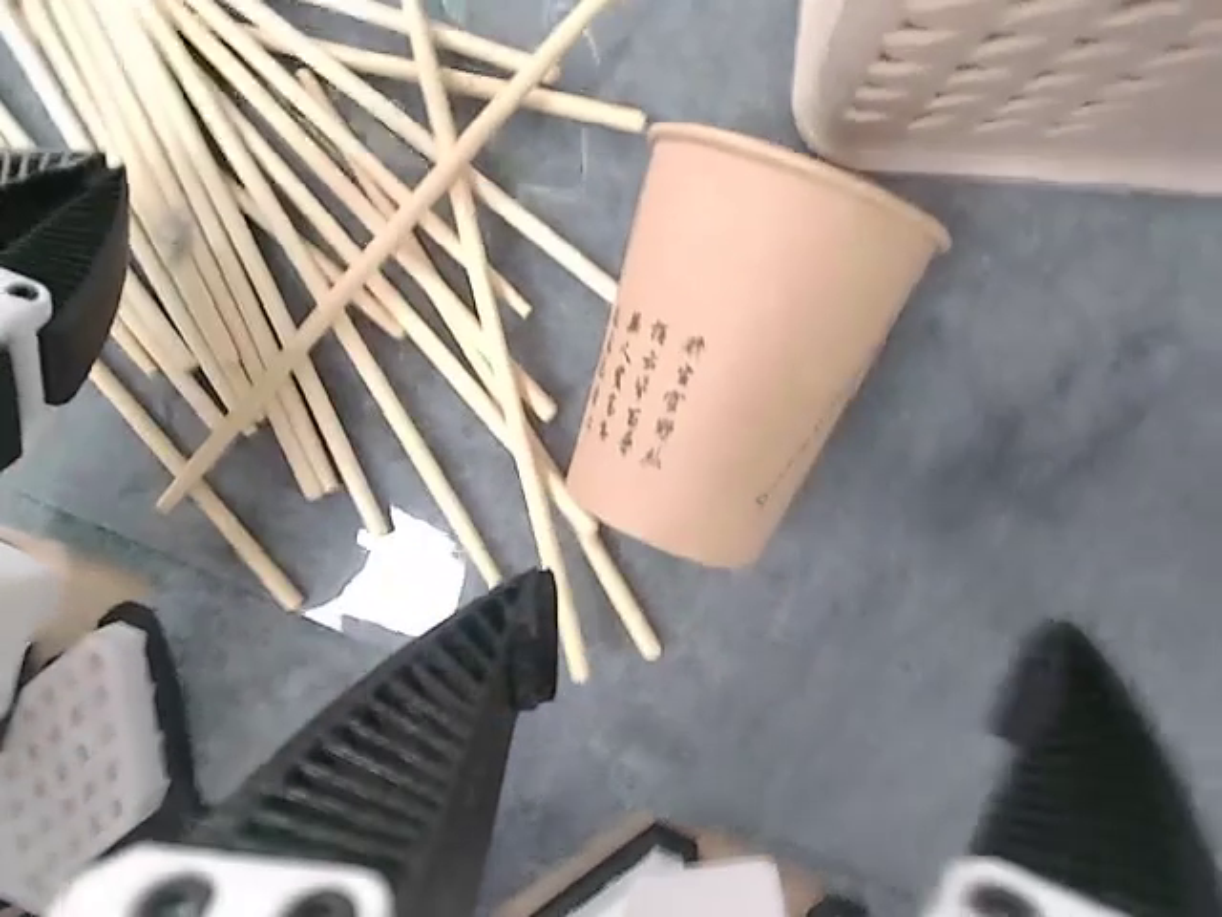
<question>To get the paper cup onto the basket at pixel (1045, 90), is the required image direction down or up?</question>
<answer>Up.</answer>
<question>With the paper cup as the goal, is the required motion of the basket at pixel (1045, 90) to the left or to the right in the image?</question>
<answer>Left.</answer>
<question>Is the paper cup too wide relative to a 0.02 m gripper opening?</question>
<answer>Yes.</answer>
